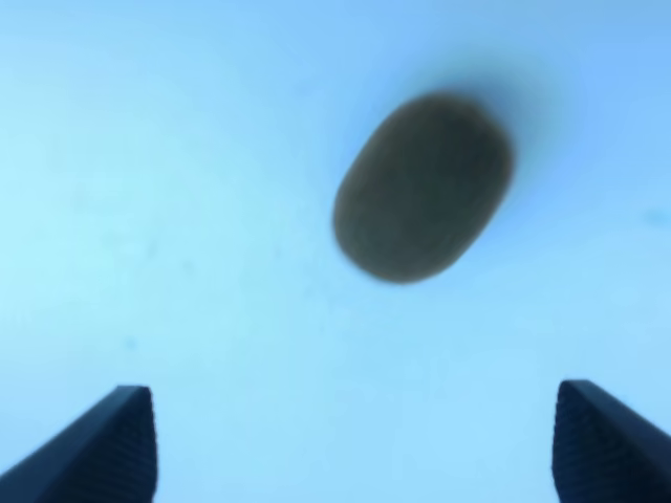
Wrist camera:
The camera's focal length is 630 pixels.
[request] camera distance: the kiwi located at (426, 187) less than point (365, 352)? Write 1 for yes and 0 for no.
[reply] 1
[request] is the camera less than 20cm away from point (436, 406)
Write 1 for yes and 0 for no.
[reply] 0
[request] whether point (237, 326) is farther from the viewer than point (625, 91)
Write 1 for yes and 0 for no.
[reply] 1
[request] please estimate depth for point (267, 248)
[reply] 27.8cm
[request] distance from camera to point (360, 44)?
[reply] 24.7cm
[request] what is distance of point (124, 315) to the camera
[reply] 30.0cm
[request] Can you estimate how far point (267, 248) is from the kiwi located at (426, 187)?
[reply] 8.8cm
